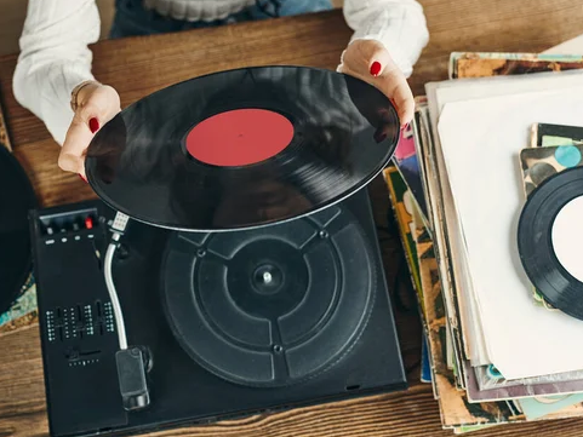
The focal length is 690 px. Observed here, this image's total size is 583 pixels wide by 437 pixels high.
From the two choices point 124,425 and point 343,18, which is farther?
point 343,18

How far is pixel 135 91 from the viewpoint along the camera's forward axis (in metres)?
1.00

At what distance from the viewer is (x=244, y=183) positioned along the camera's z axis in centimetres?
63

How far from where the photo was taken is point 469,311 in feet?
2.71

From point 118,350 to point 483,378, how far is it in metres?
0.44

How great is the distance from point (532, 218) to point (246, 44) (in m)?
0.48

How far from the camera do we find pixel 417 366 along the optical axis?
91 centimetres

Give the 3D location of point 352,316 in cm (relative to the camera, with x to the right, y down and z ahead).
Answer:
(7, 12, 84)

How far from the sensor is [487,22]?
3.36 feet

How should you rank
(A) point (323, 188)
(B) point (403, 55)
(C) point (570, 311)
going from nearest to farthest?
(A) point (323, 188) < (C) point (570, 311) < (B) point (403, 55)

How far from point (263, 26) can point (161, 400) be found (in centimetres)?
56

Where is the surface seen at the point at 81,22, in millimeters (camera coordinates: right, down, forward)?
(-297, -278, 963)

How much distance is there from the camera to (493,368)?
81 cm

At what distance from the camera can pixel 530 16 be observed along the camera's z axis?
3.37 ft

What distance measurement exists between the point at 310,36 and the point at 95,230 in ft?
1.40

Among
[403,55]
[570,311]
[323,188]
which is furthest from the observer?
[403,55]

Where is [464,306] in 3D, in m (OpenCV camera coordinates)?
(0.21, 0.11, 0.83)

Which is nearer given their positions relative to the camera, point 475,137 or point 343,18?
point 475,137

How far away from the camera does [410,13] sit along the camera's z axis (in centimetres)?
96

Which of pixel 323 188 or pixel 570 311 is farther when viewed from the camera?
pixel 570 311

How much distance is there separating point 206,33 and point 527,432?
714mm

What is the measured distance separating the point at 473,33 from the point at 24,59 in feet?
2.11

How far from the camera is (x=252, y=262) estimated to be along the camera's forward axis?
0.86 meters
